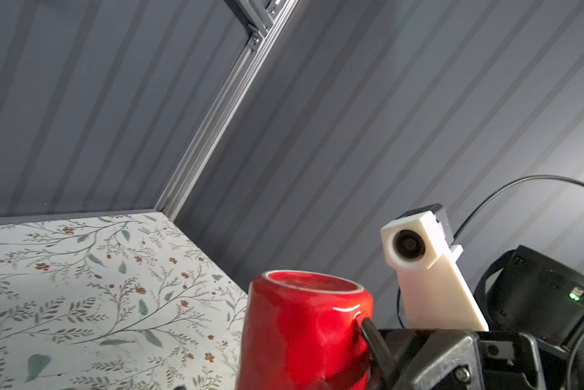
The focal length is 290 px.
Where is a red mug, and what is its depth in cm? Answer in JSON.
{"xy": [305, 353], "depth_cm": 13.0}
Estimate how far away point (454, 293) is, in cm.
19.1
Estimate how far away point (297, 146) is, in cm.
63.5
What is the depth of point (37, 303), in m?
0.349
